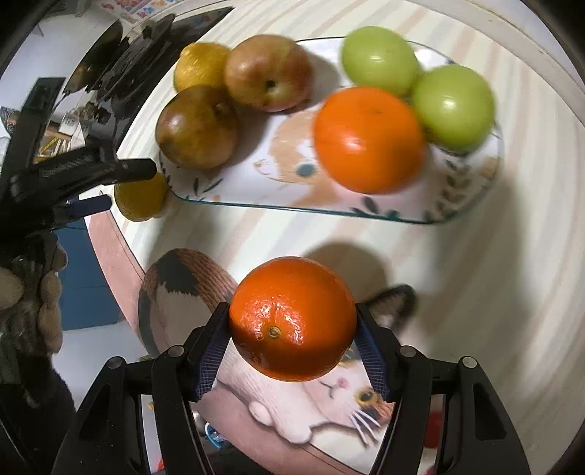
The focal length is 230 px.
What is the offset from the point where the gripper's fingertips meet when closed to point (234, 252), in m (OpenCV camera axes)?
(-0.044, -0.033, 0.040)

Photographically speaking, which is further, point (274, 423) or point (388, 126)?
point (274, 423)

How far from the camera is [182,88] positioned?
0.423 ft

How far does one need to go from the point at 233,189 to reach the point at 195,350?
0.372 ft

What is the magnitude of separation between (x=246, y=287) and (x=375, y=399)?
0.406 feet

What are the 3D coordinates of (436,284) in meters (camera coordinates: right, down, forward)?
(0.091, 0.023, 0.120)

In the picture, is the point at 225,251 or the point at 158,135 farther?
the point at 225,251

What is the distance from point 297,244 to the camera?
15.2 cm

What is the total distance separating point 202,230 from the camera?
0.181 meters

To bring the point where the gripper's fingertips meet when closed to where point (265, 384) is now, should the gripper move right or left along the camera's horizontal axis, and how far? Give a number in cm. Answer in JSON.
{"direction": "left", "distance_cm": 2.1}

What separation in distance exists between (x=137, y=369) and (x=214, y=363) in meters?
0.032

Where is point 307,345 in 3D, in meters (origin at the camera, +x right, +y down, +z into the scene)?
(0.006, 0.038, 0.083)

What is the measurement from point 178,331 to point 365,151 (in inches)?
8.30

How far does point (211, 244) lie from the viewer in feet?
0.579

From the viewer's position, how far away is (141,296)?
21.0cm

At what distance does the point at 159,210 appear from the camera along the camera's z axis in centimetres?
20.3

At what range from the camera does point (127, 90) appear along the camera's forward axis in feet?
0.889

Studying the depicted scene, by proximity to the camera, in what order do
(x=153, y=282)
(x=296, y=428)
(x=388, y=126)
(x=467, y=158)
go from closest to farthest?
(x=388, y=126), (x=467, y=158), (x=296, y=428), (x=153, y=282)

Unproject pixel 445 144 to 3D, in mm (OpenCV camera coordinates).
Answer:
(87, -59, 96)

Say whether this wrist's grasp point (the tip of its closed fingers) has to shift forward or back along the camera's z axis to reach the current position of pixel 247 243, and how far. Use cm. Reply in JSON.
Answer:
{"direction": "forward", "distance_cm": 3.6}

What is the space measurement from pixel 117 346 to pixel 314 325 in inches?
72.84

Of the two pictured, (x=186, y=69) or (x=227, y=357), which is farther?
(x=227, y=357)

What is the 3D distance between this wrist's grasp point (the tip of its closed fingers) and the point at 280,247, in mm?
47

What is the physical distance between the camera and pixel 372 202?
118 mm

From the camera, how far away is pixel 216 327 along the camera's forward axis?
8.7 centimetres

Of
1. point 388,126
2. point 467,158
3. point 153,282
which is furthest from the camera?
point 153,282

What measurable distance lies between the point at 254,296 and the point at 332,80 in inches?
6.68
